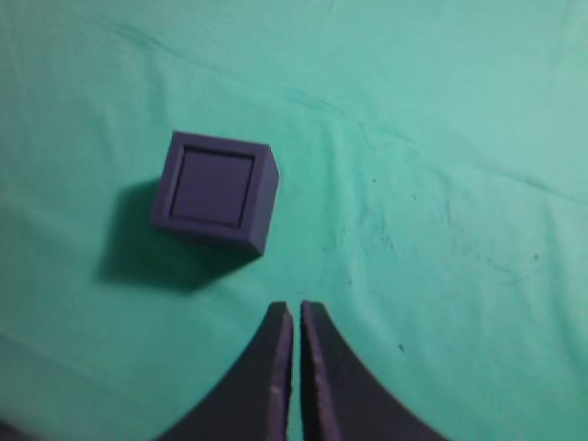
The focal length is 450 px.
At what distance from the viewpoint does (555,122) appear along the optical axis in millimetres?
433

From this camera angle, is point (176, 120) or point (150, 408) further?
point (176, 120)

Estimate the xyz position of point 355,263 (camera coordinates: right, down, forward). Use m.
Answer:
(0.054, 0.054, 0.413)

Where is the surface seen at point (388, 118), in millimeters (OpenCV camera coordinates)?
(91, -85, 448)

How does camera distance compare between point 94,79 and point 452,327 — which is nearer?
point 452,327

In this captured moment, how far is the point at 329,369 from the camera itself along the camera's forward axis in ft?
0.271

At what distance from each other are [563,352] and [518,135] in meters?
0.197

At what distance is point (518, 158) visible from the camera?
1.402ft

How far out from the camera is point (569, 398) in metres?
0.370

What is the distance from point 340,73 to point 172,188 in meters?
0.215

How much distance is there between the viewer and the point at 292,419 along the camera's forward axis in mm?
371

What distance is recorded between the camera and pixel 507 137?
434mm

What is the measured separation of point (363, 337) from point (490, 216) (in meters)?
0.160

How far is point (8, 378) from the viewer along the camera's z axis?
40.8 cm

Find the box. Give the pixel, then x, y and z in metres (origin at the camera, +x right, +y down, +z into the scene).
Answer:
[261, 207], at (-0.029, 0.003, 0.374)

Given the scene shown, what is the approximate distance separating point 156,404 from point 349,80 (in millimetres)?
355

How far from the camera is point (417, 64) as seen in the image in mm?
461
